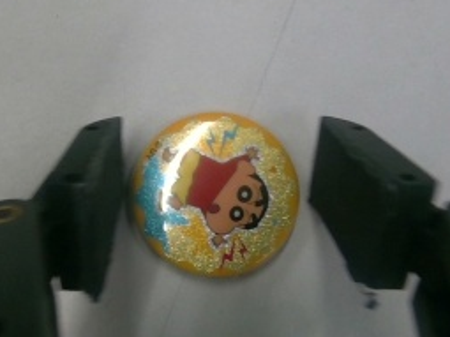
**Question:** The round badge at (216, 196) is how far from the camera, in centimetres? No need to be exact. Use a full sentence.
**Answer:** Looking through the camera, the round badge at (216, 196) is about 10 cm away.

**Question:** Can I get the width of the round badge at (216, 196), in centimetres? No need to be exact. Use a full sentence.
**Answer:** The estimated width of the round badge at (216, 196) is 4 cm.

